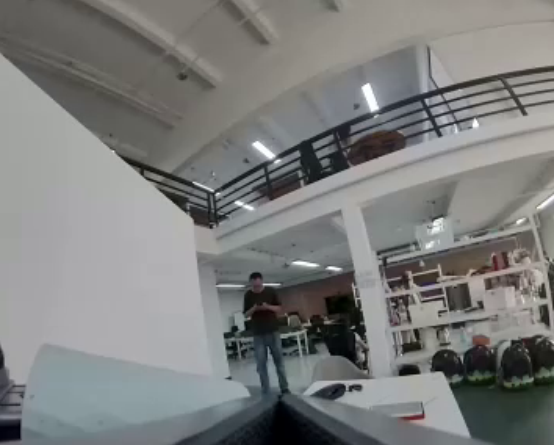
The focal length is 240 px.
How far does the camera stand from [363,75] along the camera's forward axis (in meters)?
5.238

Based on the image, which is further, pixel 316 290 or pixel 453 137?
pixel 316 290

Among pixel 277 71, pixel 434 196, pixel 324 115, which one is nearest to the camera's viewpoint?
pixel 434 196

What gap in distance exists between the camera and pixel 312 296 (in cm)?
804.1

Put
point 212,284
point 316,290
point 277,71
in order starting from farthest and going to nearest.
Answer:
point 316,290, point 212,284, point 277,71

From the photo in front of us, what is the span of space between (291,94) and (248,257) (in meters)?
3.289

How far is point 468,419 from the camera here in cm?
112.7

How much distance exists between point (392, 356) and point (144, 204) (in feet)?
9.970

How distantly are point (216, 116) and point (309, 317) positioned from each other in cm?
690.0

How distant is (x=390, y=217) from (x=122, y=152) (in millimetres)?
7015

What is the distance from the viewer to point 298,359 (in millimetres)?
5542

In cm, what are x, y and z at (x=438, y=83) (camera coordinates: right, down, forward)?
(298.1, -279.0, 384.9)

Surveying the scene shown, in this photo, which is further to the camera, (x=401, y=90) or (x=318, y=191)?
(x=401, y=90)

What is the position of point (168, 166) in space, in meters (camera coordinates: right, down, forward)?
(-2.776, -1.515, 5.926)

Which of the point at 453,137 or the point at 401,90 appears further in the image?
the point at 401,90

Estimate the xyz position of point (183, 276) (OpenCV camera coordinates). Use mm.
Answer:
(-690, 376, 1635)

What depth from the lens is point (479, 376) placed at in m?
1.585

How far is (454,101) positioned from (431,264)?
534.0 cm

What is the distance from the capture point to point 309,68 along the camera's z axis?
13.480 ft

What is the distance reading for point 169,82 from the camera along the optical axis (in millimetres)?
5099

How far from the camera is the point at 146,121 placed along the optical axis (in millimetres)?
5778

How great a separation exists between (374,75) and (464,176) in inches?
156.78

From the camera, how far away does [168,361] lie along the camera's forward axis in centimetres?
119.3
